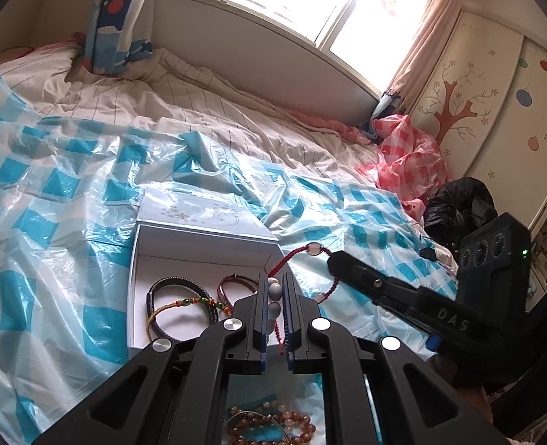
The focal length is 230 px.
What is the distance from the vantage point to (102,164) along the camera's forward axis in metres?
0.303

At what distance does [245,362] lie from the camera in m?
0.067

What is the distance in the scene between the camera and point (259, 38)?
76.2 centimetres

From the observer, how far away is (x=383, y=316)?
32.1cm

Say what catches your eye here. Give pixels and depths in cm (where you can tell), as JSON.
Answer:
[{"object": "box lid", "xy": [195, 212], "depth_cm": 29.4}, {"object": "black bag", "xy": [459, 206], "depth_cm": 82.6}, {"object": "red cord bracelet", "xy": [284, 261]}, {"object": "pink checked bag", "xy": [411, 165], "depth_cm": 99.5}, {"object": "amber bead bracelet", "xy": [269, 432]}, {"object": "dark bracelet", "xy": [169, 283]}]

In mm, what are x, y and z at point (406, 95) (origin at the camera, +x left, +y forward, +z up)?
(-843, 1111, 800)

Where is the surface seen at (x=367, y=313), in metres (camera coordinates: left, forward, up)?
(-0.132, 0.286, -0.127)

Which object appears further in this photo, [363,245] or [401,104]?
[401,104]

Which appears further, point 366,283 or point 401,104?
point 401,104

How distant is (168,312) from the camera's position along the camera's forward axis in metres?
0.197

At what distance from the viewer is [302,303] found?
0.316ft

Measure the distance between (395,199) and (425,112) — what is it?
3.635ft

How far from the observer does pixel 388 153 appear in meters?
1.092

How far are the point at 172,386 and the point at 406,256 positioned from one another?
608mm

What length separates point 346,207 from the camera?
63.4 cm

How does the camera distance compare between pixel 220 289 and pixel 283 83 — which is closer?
pixel 220 289

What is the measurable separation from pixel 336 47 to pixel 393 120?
547 mm

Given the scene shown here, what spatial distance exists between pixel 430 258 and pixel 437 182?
0.642 m
